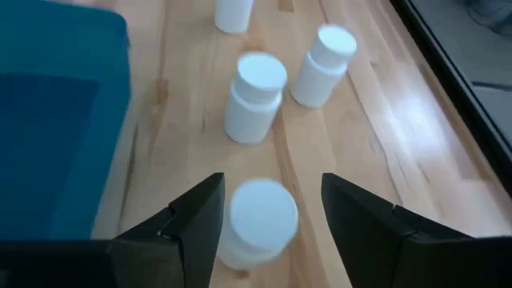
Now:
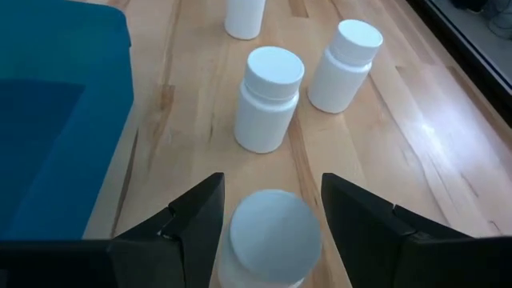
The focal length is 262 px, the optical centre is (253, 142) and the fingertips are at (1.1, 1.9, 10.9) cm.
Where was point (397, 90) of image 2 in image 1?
[369, 86]
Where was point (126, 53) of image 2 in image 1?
[125, 54]
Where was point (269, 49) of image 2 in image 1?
[257, 57]
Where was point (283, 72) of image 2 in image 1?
[269, 78]
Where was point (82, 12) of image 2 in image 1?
[84, 18]
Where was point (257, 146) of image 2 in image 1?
[245, 139]
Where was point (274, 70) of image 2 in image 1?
[261, 76]
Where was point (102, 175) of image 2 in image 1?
[107, 168]
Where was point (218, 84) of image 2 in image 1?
[209, 78]
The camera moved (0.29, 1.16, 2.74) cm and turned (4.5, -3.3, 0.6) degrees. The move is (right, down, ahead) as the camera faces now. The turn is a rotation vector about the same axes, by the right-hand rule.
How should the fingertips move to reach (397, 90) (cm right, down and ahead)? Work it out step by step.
Same point in image 1: (369, 86)
Lens distortion: small
With the camera's turn undone = (369, 86) rotated by (-4.5, 3.3, -0.6) degrees = (385, 105)
Shift in y = 105 − 90 = 15 px
Pixels from centre = 105 − 142 = -37 px
Depth = (focal length × move down − pixels from centre × move ahead) ÷ shift = (262 × 1.16 − (-37) × 2.74) ÷ 15 = (303.92 − (-101.38)) ÷ 15 = 405.3 ÷ 15 = 27.0 cm
Right of the camera ≈ 15.0 cm
Down from the camera ≈ -5.4 cm
Offset = (right, down, depth) − fingertips = (15.0, -5.4, 27.0) − (1.1, 1.9, 10.9) = (13.9, -7.3, 16.1) cm
Is that point where the fingertips would close? no
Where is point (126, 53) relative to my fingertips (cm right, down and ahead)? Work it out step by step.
Same point in image 1: (125, 54)
Lens distortion: small
With the camera's turn undone = (125, 54) rotated by (-4.5, 3.3, -0.6) degrees = (145, 79)
Shift in y = 79 − 53 = 26 px
Pixels from centre = 79 − 142 = -63 px
Depth = (focal length × move down − pixels from centre × move ahead) ÷ shift = (262 × 1.16 − (-63) × 2.74) ÷ 26 = (303.92 − (-172.62)) ÷ 26 = 476.54 ÷ 26 = 18.3 cm
Right of the camera ≈ -9.0 cm
Down from the camera ≈ -6.3 cm
Offset = (right, down, depth) − fingertips = (-9.0, -6.3, 18.3) − (1.1, 1.9, 10.9) = (-10.1, -8.2, 7.4) cm
Is that point where the fingertips would close? no
